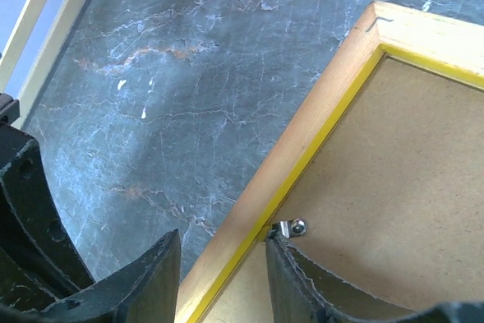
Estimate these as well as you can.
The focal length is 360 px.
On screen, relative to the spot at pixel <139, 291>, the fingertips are higher.
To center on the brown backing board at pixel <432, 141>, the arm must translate right.
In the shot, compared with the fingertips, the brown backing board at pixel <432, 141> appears higher.
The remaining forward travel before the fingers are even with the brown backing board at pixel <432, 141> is 0.7 inches.
